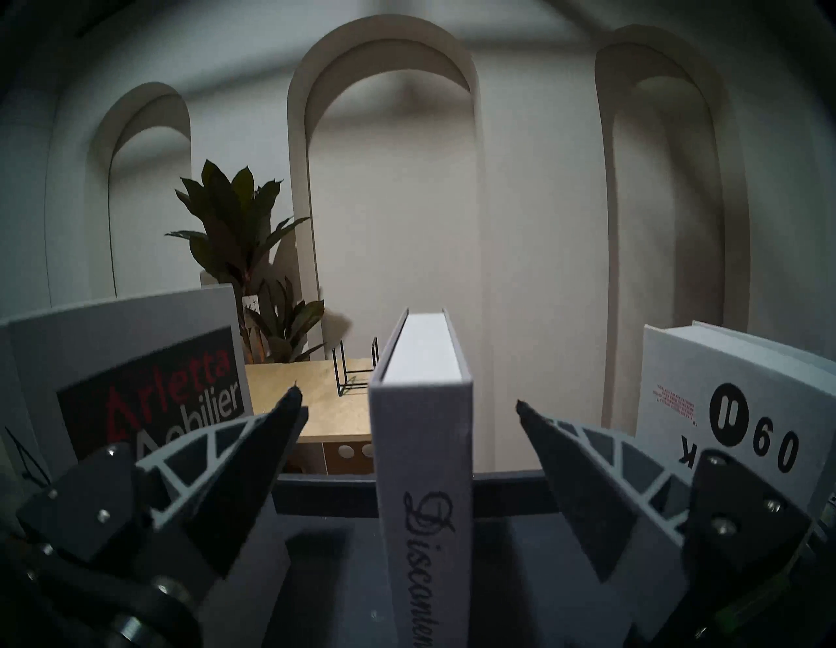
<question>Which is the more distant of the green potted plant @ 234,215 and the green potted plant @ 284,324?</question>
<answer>The green potted plant @ 284,324.</answer>
